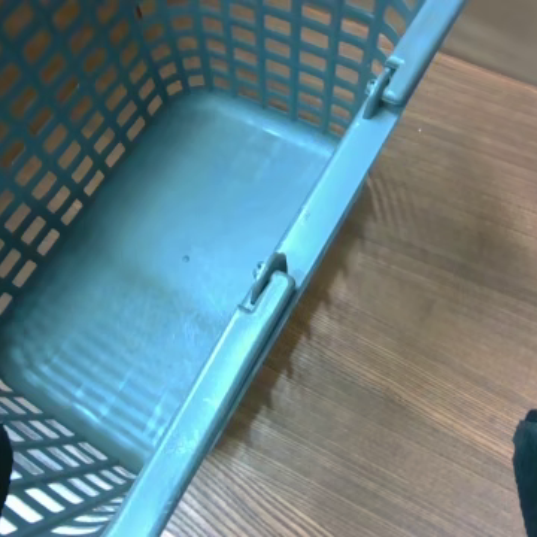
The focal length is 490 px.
Give me the fingertip distance to the basket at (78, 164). Tell me briefly.
The basket lies roughly 41.3 cm from the fingertips.

